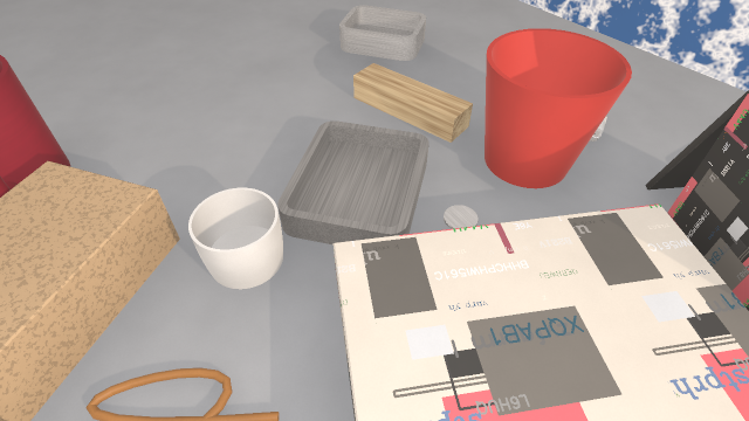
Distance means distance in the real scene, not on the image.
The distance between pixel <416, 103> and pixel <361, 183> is 9cm.
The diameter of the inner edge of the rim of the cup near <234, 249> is 4cm.
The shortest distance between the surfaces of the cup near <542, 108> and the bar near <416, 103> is 2cm.
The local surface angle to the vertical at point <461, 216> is 90°.
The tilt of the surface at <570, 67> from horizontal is 80°.
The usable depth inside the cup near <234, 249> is 3cm.
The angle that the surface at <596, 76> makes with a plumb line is 9°.
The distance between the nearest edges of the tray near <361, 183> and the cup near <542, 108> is 4cm.
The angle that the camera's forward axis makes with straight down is 44°.
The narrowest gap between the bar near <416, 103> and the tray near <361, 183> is 3cm.
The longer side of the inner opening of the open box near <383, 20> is 7cm.
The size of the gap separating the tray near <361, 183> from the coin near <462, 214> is 2cm.
